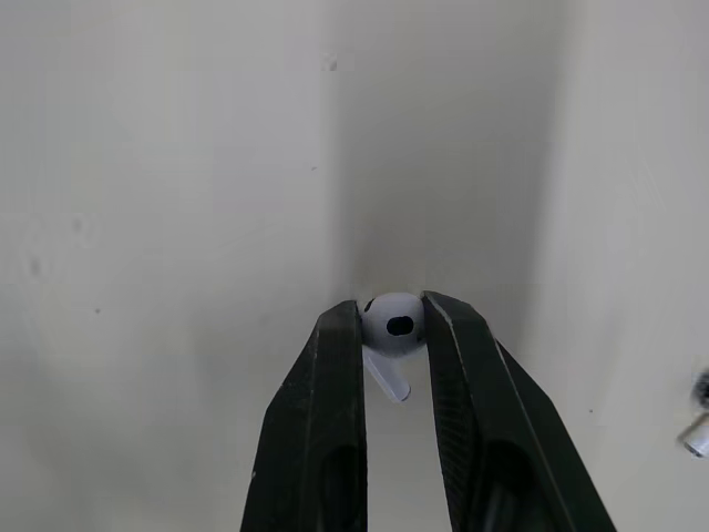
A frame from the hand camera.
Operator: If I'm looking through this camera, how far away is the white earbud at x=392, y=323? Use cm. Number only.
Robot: 9.4
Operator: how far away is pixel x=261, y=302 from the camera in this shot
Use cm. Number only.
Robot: 10.6
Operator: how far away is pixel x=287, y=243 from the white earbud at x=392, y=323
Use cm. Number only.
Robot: 3.0
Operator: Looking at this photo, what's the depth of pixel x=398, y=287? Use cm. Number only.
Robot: 10.8
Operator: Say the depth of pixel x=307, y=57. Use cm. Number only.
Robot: 8.6
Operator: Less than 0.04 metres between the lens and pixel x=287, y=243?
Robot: No
